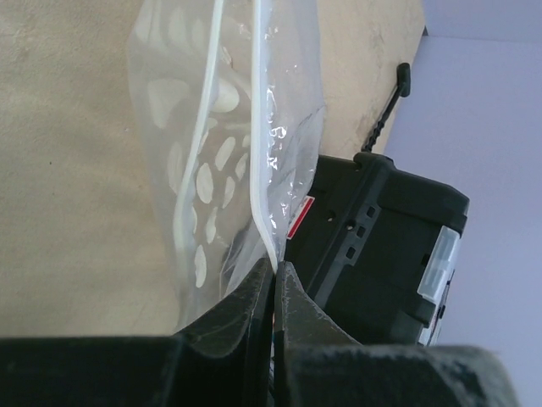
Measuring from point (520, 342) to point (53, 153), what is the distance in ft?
2.512

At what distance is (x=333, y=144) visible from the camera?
0.540m

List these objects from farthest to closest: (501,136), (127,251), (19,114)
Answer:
1. (501,136)
2. (127,251)
3. (19,114)

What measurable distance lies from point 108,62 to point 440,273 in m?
0.302

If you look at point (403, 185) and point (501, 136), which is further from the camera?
point (501, 136)

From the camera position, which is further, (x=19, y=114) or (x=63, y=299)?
(x=63, y=299)

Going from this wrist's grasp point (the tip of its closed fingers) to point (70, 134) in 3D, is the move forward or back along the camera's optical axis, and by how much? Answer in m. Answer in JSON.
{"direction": "forward", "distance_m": 0.079}

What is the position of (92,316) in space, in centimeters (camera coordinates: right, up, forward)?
(-13.2, -8.4, 27.8)

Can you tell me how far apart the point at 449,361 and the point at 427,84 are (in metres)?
0.898

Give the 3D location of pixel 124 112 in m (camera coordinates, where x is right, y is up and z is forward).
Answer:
(-0.098, 0.061, 0.253)

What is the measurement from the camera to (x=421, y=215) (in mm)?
340

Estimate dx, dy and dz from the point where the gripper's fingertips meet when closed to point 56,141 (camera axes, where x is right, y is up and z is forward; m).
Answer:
(-0.128, 0.062, 0.074)

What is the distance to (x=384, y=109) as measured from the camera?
680mm

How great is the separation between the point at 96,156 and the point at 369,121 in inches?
19.88

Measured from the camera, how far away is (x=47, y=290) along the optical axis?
0.800 feet

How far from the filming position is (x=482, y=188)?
71.2 cm

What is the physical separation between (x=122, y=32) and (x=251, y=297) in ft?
0.690

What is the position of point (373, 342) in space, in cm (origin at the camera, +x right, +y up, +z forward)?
(8.6, -11.6, 30.0)

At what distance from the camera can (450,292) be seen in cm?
70.3

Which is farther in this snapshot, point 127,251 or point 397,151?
point 397,151

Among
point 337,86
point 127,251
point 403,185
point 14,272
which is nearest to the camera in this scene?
point 14,272

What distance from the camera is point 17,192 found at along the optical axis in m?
0.213

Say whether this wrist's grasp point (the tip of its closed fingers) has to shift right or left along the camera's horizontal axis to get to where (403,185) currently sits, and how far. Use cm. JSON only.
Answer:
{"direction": "right", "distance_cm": 13.2}

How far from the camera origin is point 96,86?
0.763 ft

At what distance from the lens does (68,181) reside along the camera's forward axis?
0.770 feet

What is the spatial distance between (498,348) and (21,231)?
75.2 cm

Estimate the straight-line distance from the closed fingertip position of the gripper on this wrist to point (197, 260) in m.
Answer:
0.076
